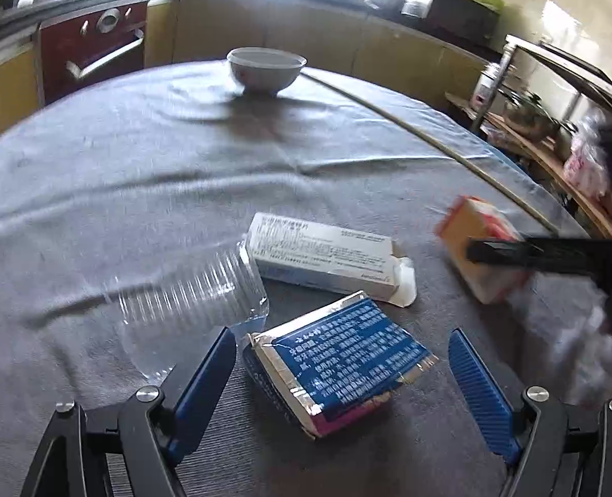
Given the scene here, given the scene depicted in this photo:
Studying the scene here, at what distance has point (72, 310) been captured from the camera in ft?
0.512

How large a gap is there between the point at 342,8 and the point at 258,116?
1.175 meters

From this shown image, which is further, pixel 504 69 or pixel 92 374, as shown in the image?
pixel 504 69

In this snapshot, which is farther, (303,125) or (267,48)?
(267,48)

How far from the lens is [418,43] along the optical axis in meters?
1.215

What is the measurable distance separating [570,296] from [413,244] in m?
0.205

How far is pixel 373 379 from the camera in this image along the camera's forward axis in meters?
0.120

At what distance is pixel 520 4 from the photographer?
1.055 meters

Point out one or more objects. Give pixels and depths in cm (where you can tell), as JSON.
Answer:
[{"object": "clear ribbed plastic cup", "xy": [187, 305]}, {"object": "blue foil sachet", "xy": [341, 368], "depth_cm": 12.3}, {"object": "white ceramic bowl", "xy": [267, 69], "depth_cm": 38.2}, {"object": "dark red oven", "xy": [93, 49]}]

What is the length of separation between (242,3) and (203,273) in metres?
1.394

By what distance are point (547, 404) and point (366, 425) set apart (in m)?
0.112

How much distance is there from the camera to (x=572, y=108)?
86.1 centimetres

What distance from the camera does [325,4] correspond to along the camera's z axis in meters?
1.083

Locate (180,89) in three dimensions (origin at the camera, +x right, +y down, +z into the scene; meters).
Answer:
(-0.195, -0.236, 0.405)

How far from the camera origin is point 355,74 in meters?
1.324

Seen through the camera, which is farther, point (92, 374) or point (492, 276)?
point (492, 276)

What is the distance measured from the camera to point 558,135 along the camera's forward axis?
2.433 ft

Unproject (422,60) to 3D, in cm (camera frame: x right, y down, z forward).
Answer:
(54.9, -93.3, 127.3)
